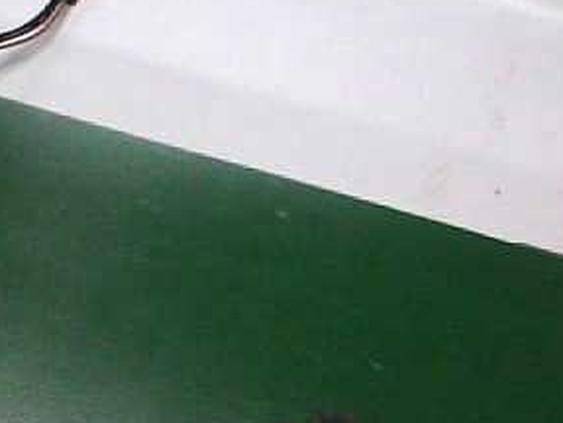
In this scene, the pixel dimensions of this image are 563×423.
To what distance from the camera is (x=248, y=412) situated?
0.272m

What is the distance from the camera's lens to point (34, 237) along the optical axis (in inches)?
11.62

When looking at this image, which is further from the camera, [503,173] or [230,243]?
[503,173]

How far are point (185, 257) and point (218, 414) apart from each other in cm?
5.0

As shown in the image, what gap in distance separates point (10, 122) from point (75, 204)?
0.037 m

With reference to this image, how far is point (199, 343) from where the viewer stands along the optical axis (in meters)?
0.281

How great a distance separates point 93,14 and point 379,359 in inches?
8.64

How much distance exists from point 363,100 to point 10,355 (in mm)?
190

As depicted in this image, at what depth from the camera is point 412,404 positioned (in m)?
0.273

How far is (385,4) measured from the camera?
0.426 metres

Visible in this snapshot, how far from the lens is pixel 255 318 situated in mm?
285

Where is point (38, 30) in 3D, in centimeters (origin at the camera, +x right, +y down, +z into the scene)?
(-10.2, -7.6, 41.0)

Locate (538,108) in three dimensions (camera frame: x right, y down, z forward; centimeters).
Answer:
(10.8, -4.3, 40.3)

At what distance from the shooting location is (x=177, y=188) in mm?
303

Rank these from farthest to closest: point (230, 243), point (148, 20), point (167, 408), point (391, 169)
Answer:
point (148, 20) > point (391, 169) > point (230, 243) > point (167, 408)

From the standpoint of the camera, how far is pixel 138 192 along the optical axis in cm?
30.2

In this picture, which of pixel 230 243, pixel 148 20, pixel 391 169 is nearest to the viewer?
pixel 230 243

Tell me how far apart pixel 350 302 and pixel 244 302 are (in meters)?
0.032

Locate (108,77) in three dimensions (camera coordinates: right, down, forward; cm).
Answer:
(-7.2, -5.6, 40.5)

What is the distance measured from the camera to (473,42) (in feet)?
1.370

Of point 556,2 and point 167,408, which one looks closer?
point 167,408

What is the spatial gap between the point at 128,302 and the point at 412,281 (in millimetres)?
86

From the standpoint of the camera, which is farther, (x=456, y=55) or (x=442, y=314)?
(x=456, y=55)
